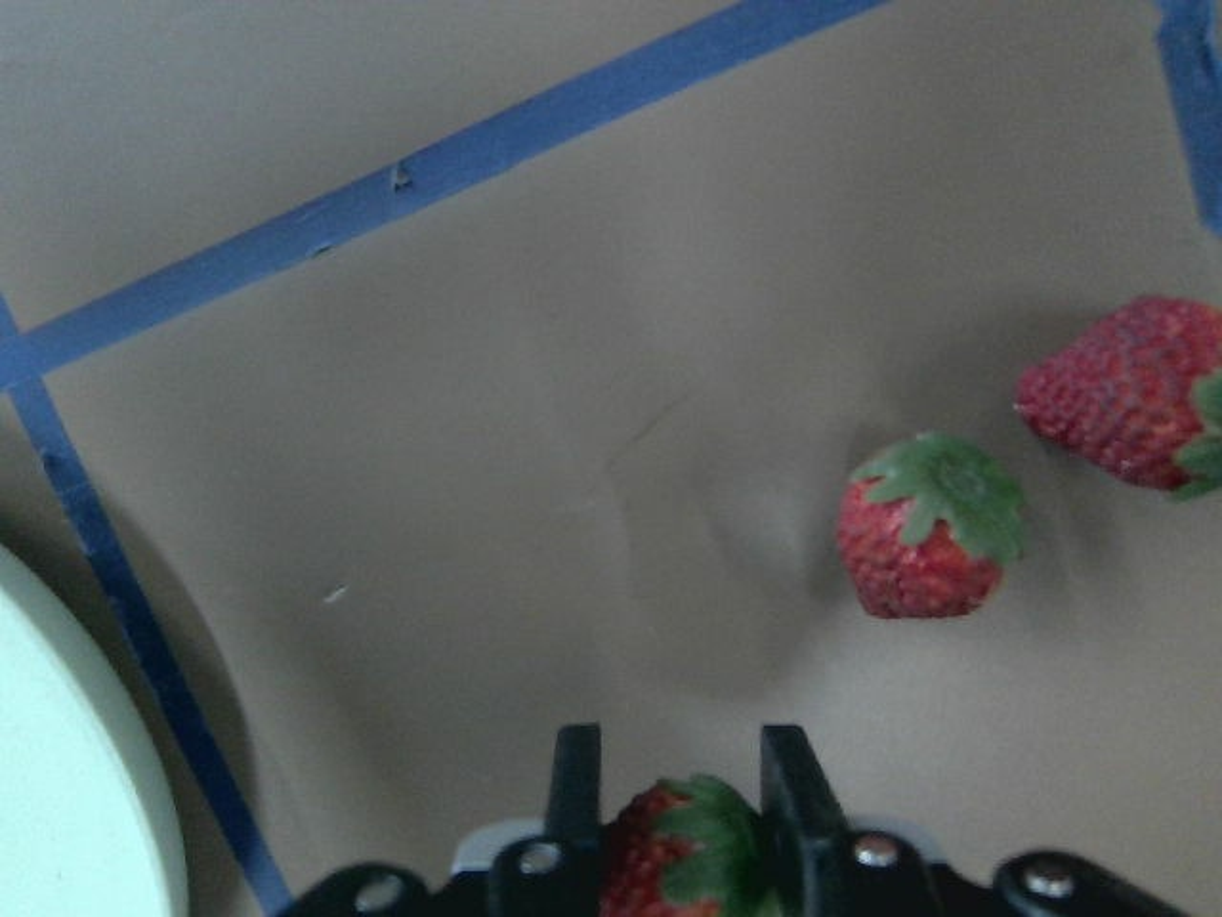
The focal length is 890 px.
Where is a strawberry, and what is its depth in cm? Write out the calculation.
Pixel: (1131, 396)
Edges: (1118, 310), (1118, 478)
Size in pixels = 478 - 310 = 168 px
Real size ≈ 2.7 cm
Distance = focal length · real size / size in pixels = 890 · 2.7 / 168 = 14.3 cm
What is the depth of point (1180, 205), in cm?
15.3
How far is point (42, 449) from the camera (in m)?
0.198
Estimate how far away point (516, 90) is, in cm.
16.5
